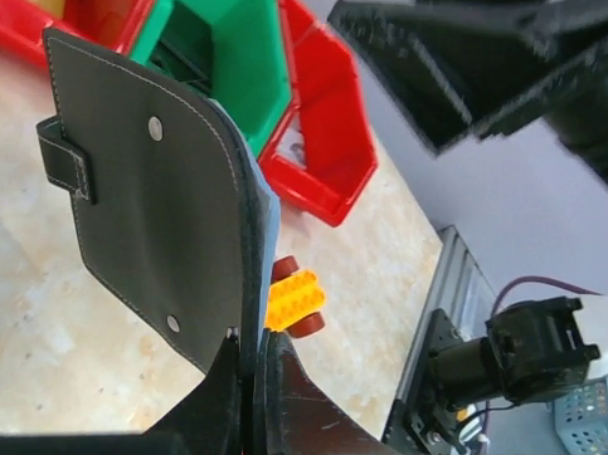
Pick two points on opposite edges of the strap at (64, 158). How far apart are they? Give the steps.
Real span: about 3.1 cm
Opposite edges: (56, 115), (73, 198)
Span in the image = sqrt((73 - 56)^2 + (198 - 115)^2) = 85 px
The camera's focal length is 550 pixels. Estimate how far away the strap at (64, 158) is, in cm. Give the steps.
Distance from the camera = focal length * real span / span in the image = 550 * 3.1 / 85 = 20.1 cm
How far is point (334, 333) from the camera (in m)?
0.481
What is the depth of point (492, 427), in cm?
64.7
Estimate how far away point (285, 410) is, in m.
0.091
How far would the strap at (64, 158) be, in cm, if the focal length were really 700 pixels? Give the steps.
Distance from the camera = focal length * real span / span in the image = 700 * 3.1 / 85 = 25.5 cm
